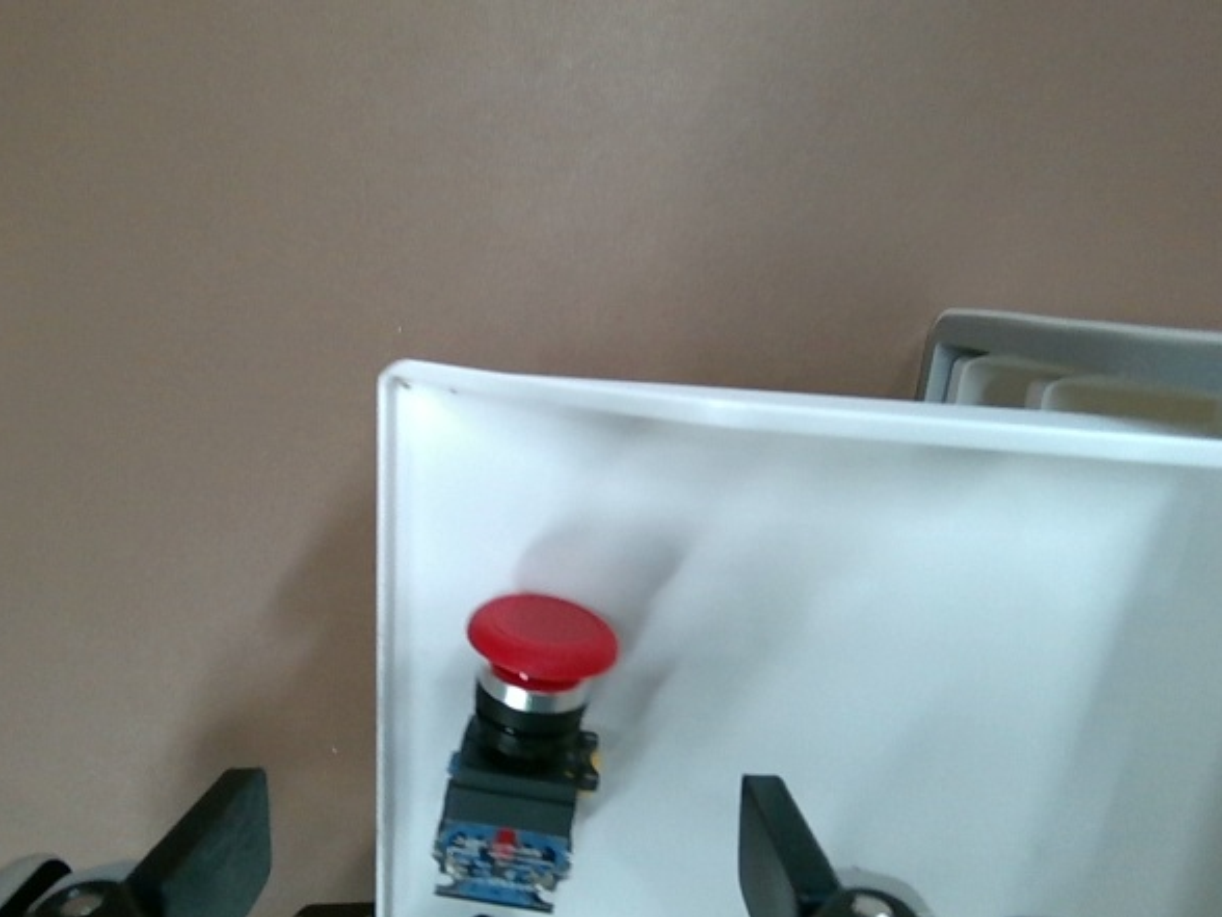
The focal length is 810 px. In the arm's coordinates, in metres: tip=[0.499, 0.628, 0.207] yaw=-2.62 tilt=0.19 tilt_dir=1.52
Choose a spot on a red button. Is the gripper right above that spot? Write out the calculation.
Red button: at (543, 643)
Where the gripper would land: (539, 683)
Error right in the picture ≈ 0.001 m
Error up in the picture ≈ 0.010 m
Picture right, in the arm's axes = (cos(yaw), sin(yaw)) = (cos(-2.62), sin(-2.62)) = (-0.867, -0.498)
Picture up, in the arm's axes = (-sin(yaw), cos(yaw)) = (0.498, -0.867)
Move = error right * picture right + error up * picture up = 0.001 * (-0.867, -0.498) + 0.010 * (0.498, -0.867) = (0.004, -0.009) m
Goal = tip + move = (0.499, 0.628) + (0.004, -0.009) = (0.503, 0.619) m
Length of the move = sqrt(0.004^2 + (-0.009)^2) = 0.010 m
Lined up (within 0.02 m)? 0.010 < 0.02, so yes
